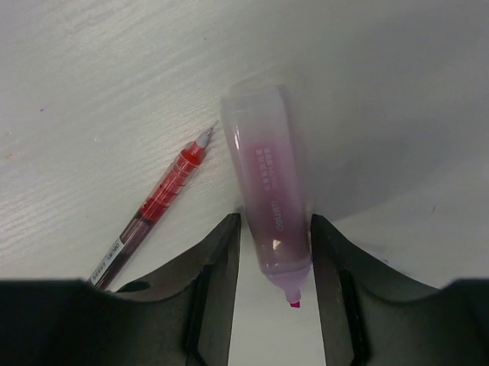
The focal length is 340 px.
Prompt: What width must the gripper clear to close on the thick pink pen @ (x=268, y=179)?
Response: Approx. 0.024 m.

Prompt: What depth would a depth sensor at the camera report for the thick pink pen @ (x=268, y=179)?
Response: Approx. 0.133 m.

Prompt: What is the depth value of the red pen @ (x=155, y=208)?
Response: Approx. 0.143 m.

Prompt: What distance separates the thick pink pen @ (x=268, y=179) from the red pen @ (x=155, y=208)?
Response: Approx. 0.051 m.

